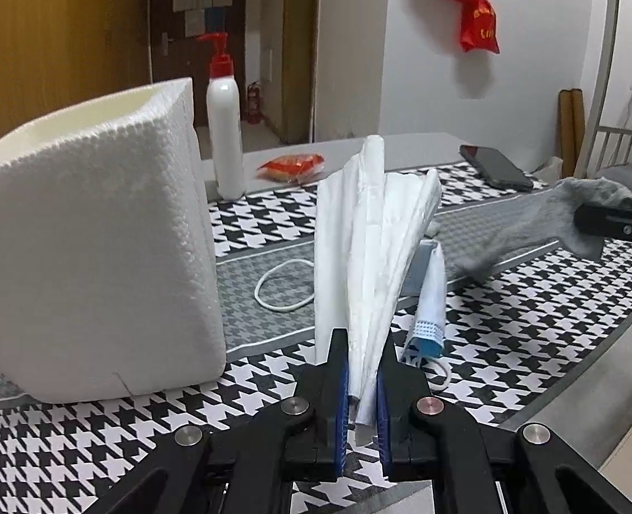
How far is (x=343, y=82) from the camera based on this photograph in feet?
5.385

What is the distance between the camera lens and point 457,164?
51.9 centimetres

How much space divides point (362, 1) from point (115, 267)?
1650 mm

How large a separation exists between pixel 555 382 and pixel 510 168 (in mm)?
403

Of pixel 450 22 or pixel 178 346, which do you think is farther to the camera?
pixel 450 22

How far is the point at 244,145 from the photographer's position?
295.7cm

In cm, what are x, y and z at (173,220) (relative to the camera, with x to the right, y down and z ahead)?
(-6.3, -1.5, 14.2)

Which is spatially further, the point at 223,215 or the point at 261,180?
the point at 261,180

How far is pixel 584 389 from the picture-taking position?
179 millimetres

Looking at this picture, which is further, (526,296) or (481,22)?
(481,22)

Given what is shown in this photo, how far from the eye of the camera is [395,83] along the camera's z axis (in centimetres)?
132.6

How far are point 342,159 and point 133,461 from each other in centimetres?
47.4

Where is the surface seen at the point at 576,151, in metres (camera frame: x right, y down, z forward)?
(1.745, -0.722, 1.779)

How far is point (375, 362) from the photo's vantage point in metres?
0.103

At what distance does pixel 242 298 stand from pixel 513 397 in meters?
0.215

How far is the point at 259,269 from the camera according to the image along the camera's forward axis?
0.306 metres

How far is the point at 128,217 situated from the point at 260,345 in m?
0.136

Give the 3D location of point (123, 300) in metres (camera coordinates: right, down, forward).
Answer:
(-0.097, 0.022, 0.153)

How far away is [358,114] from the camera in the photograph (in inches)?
61.60

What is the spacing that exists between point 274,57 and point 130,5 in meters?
1.423

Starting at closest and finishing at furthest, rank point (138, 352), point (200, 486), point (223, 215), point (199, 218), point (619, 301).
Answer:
point (200, 486)
point (138, 352)
point (199, 218)
point (619, 301)
point (223, 215)

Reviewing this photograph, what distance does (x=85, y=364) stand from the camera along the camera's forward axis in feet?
0.550

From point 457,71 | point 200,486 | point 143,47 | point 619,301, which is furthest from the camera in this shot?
point 143,47
